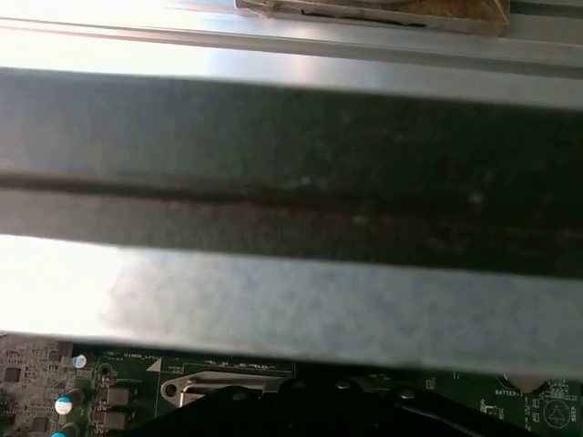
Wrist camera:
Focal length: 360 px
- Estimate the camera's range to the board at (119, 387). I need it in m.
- Depth: 0.163 meters.
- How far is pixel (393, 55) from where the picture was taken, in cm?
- 21.2 centimeters from the camera.
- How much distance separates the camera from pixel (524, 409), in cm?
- 16.5 centimeters or so.
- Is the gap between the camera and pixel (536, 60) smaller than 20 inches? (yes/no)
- Yes.
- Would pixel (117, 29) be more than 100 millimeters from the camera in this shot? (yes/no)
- Yes.
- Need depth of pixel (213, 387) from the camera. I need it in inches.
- I'd estimate 6.4 inches.
